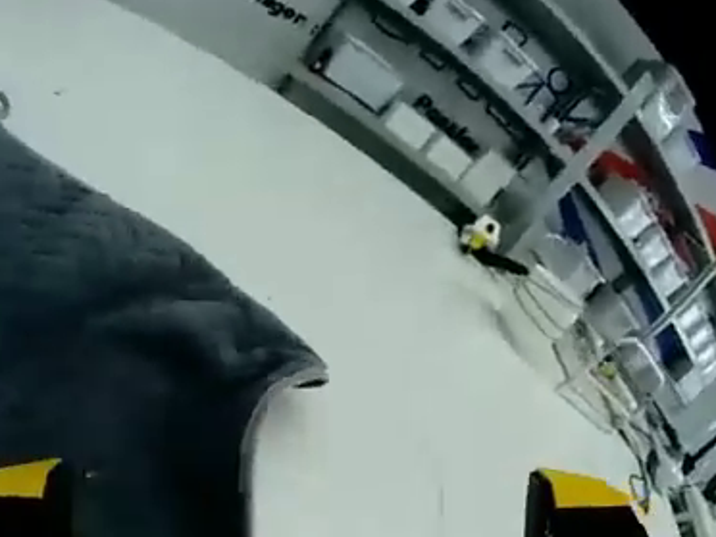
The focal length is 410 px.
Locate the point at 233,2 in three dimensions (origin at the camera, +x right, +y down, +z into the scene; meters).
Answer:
(-0.705, -1.700, 2.086)

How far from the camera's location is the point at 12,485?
61 millimetres

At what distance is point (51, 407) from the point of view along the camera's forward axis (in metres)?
0.14

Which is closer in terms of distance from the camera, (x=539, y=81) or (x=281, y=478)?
(x=281, y=478)

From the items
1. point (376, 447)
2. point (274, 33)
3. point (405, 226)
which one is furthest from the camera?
point (274, 33)

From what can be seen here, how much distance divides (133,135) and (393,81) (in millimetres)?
1959

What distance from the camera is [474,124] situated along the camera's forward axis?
251.0 cm

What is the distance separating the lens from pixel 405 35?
222.8cm

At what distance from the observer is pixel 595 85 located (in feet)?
6.84

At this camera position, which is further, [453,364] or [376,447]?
[453,364]

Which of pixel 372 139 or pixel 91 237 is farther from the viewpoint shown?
pixel 372 139

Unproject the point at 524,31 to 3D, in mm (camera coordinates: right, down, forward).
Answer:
(1148, -1530, 2178)

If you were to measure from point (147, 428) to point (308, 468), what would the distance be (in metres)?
0.10

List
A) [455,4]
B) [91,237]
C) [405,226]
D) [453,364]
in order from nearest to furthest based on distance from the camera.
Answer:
1. [91,237]
2. [453,364]
3. [405,226]
4. [455,4]

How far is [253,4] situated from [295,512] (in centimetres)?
268.8

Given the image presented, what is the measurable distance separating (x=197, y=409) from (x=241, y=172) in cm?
32.7

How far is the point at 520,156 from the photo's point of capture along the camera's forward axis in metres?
2.58

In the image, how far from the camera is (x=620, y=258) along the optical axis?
295.3cm

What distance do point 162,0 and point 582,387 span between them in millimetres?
2889

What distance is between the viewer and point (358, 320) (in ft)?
1.26

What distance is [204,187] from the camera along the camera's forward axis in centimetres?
37.3

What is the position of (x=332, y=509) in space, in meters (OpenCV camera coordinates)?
(-0.011, 0.143, 0.212)

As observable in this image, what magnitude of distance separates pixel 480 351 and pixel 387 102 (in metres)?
1.94
